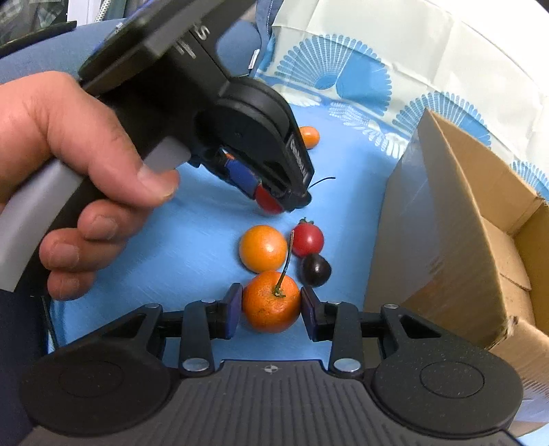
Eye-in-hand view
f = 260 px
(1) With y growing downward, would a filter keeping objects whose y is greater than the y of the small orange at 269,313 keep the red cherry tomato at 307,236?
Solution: No.
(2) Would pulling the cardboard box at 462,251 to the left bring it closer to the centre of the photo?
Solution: Yes.
